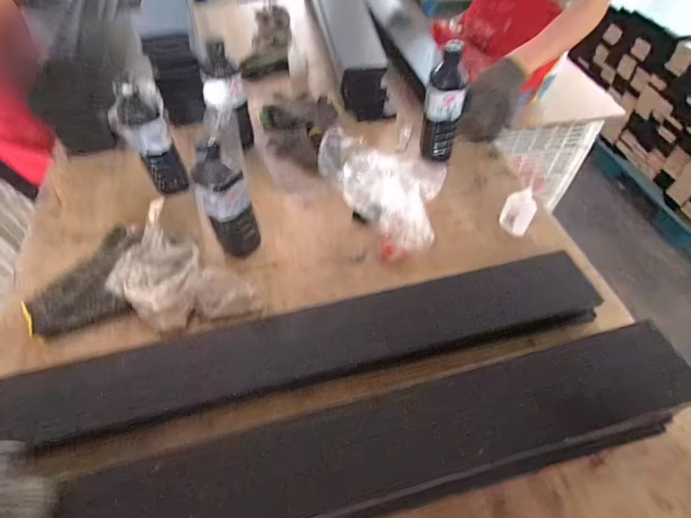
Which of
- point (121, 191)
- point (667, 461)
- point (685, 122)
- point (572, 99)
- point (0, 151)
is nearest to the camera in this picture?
point (667, 461)

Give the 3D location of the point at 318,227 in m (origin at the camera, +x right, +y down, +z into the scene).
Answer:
(-0.045, -0.054, 0.661)

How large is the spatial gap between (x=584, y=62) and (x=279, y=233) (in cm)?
194.7

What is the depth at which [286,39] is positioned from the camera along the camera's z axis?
1.045 metres

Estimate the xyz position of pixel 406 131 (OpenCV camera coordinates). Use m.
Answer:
(0.127, -0.265, 0.806)

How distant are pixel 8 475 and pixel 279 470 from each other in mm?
251

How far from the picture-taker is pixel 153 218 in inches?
24.38

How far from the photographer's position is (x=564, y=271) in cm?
52.7

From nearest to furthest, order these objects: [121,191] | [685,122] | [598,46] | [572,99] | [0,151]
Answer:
[121,191] < [0,151] < [572,99] < [685,122] < [598,46]

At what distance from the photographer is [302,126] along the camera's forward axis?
0.786 m

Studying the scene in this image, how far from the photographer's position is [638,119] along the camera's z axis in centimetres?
175.6

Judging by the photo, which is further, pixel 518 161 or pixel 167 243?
pixel 518 161

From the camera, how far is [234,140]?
644 millimetres

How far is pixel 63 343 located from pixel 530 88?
3.873ft

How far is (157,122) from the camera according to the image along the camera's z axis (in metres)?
0.606

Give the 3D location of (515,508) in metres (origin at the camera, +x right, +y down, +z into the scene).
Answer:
(0.182, 0.267, 0.415)

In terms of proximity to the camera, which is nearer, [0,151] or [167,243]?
[167,243]

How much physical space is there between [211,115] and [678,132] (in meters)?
1.906

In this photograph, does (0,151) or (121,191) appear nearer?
(121,191)

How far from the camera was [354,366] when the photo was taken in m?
0.544

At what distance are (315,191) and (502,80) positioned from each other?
1.504 ft

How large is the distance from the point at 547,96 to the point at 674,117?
30.57 inches

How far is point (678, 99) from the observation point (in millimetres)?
1594
